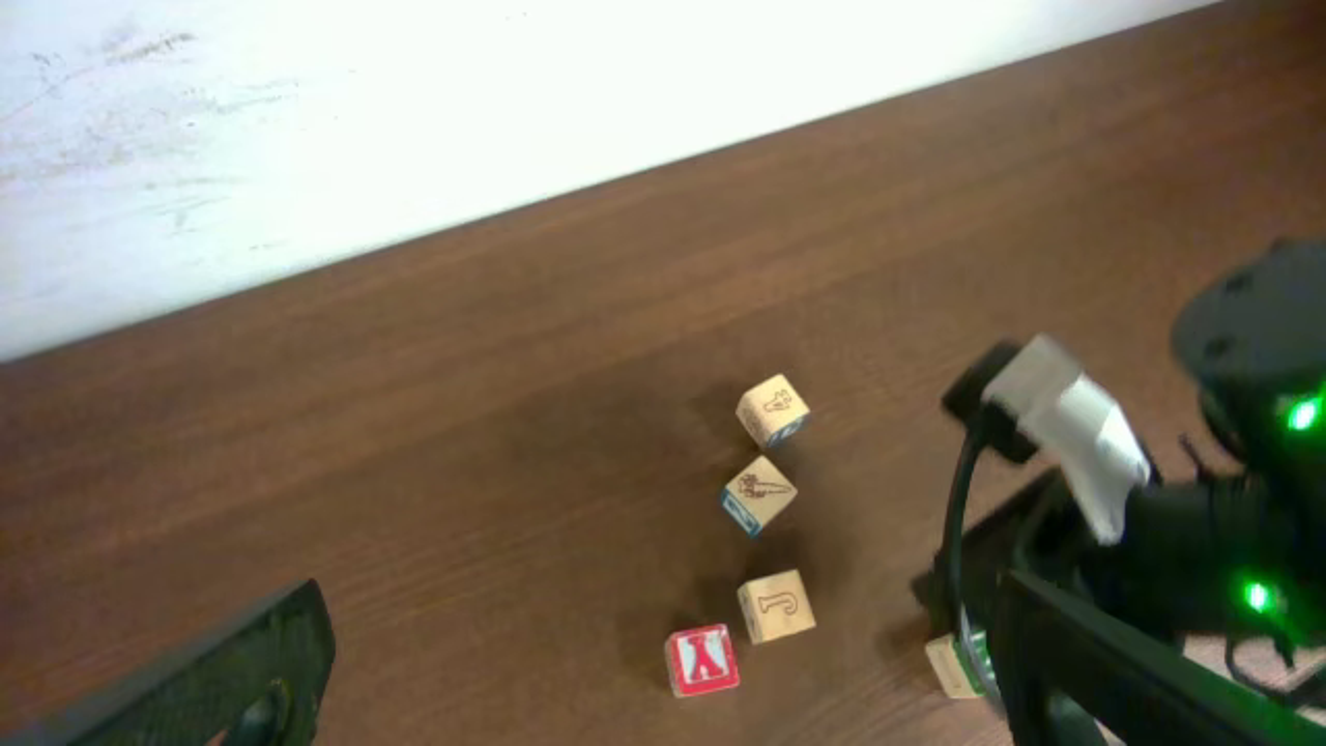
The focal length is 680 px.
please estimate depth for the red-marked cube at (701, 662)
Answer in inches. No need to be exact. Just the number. 13
